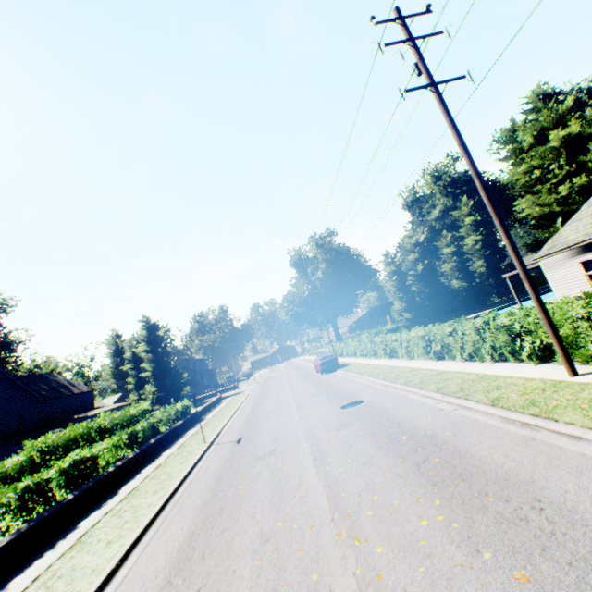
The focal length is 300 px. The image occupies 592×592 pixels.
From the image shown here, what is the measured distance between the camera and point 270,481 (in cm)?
757

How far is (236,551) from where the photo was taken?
513 cm

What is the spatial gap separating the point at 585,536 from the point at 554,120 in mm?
50709

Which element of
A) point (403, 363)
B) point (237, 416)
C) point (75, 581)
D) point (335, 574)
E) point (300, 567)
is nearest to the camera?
point (335, 574)

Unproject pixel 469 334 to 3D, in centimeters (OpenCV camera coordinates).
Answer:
(706, 156, 1205)

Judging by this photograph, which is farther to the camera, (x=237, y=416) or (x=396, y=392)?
(x=237, y=416)

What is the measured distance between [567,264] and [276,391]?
2215cm

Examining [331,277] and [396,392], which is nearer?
[396,392]

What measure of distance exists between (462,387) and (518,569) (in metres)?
7.04

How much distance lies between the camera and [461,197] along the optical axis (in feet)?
185

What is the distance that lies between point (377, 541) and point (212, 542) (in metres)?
3.36

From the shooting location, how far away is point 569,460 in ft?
15.1

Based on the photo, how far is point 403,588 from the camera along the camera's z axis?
3379 mm

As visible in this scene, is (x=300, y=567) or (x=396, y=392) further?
(x=396, y=392)

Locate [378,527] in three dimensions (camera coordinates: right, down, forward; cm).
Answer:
(126, 354, 452)

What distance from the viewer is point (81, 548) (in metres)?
7.18

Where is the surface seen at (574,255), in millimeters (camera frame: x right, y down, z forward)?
(15252, -2200, 16188)

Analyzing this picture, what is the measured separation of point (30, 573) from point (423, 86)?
16.1 m

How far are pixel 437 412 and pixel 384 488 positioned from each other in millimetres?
3812

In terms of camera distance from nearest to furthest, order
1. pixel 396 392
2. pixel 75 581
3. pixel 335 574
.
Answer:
pixel 335 574, pixel 75 581, pixel 396 392

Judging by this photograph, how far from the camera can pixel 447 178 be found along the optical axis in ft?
170

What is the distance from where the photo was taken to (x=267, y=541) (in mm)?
5109

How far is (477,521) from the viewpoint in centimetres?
400
